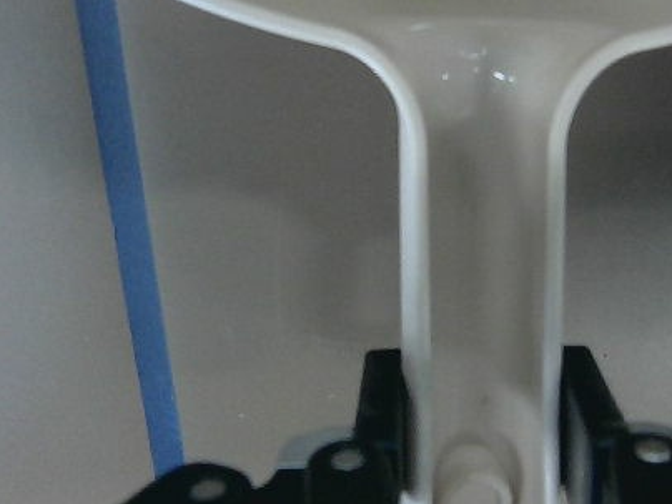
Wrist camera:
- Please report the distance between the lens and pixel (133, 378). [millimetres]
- 243 millimetres
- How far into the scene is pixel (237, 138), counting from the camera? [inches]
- 8.4 inches
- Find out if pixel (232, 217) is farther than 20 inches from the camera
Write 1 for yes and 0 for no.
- 0
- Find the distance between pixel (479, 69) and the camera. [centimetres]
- 14.9 centimetres
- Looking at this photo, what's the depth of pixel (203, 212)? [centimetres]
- 22.1 centimetres
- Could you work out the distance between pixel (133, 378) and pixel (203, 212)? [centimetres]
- 5.8 centimetres
